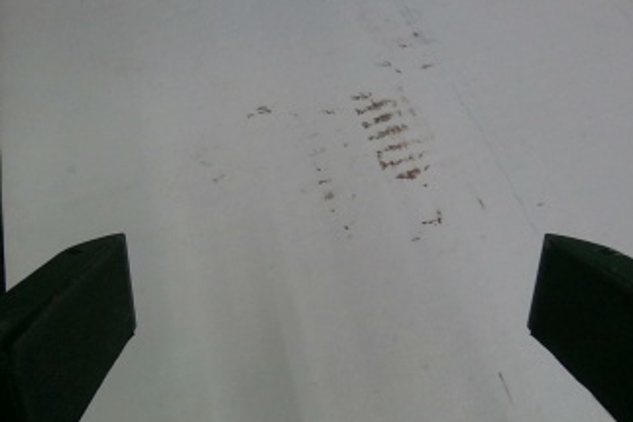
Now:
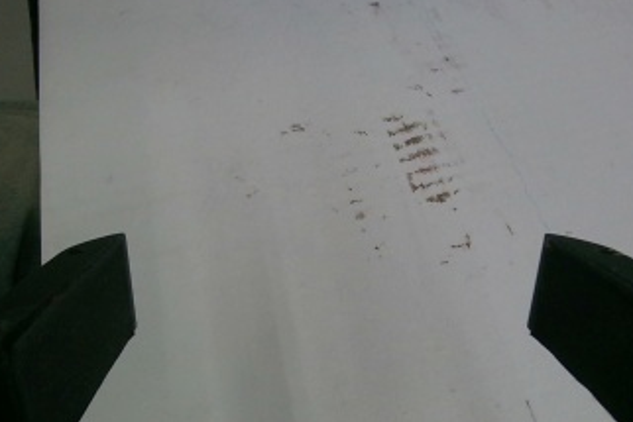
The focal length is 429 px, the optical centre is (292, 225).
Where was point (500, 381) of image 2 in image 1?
[472, 355]
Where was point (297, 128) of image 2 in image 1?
[263, 110]
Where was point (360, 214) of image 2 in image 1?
[329, 194]
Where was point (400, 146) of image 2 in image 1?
[368, 124]
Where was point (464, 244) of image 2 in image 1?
[436, 220]
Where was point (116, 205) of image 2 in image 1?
[81, 195]
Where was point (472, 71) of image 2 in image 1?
[442, 45]
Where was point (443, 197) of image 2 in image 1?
[413, 173]
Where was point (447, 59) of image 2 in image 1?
[416, 34]
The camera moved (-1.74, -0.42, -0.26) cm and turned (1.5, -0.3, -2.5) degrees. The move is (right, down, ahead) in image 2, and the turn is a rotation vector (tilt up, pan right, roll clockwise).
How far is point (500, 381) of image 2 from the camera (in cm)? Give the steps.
Same point in image 1: (472, 355)
Lens distortion: small
Without the rotation = (472, 355) rotated by (-1.5, 0.3, 2.5) degrees = (470, 376)
Shift in x = 470 - 500 = -30 px
Pixels from centre = 470 - 292 = 178 px
Depth = (focal length × move right - pixels from centre × move ahead) / shift = (429 × (-1.74) - 178 × (-0.26)) / (-30) = (-746.46 - (-46.28)) / (-30) = -700.18 / (-30) = 23.3 cm
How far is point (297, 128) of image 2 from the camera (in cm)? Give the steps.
Same point in image 1: (263, 110)
Lens distortion: small
Without the rotation = (263, 110) rotated by (-1.5, 0.3, 2.5) degrees = (270, 121)
Shift in x = 270 - 297 = -27 px
Pixels from centre = 270 - 292 = -22 px
Depth = (focal length × move right - pixels from centre × move ahead) / shift = (429 × (-1.74) - (-22) × (-0.26)) / (-27) = (-746.46 - 5.72) / (-27) = -752.18 / (-27) = 27.9 cm
